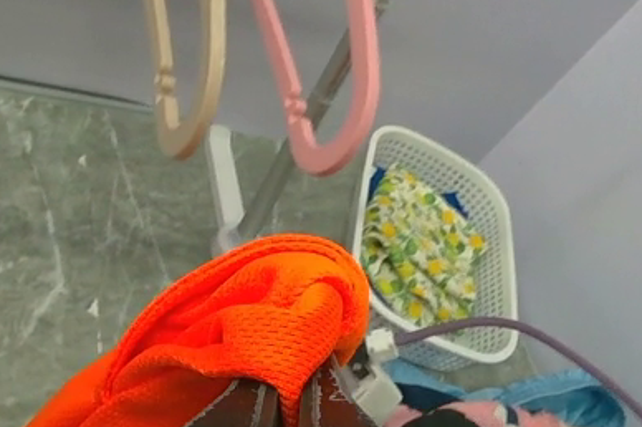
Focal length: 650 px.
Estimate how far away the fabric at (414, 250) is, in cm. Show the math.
Physical span: about 18.0 cm
Endpoints: (368, 208), (473, 304)
Span in the image = sqrt((473 - 368)^2 + (304 - 208)^2) = 142 px
Distance = focal length * physical span / span in the image = 650 * 18.0 / 142 = 82.4 cm
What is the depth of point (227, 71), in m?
0.83
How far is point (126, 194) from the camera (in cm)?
74.6
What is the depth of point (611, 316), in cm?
88.1
